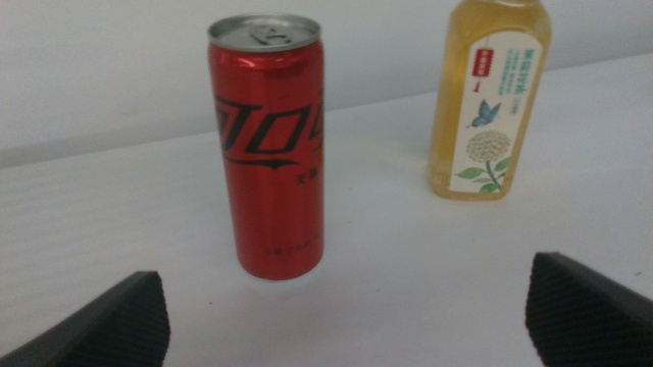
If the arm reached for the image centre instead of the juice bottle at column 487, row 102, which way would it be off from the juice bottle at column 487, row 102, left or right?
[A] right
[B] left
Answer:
[B] left
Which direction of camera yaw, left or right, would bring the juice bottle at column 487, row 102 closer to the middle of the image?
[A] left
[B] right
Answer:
[B] right
